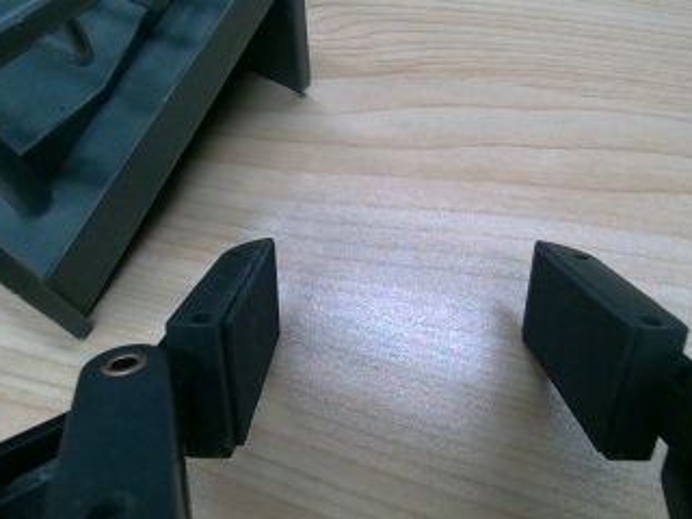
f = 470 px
distance from camera to pixel [446, 370]	10 centimetres
larger camera distance pixel [420, 94] or pixel [72, 466]	Pixel [420, 94]
camera depth of pixel [541, 360]	9 centimetres
farther target (pixel [267, 444], pixel [641, 236])	Pixel [641, 236]
pixel [418, 325] z-depth	11 centimetres
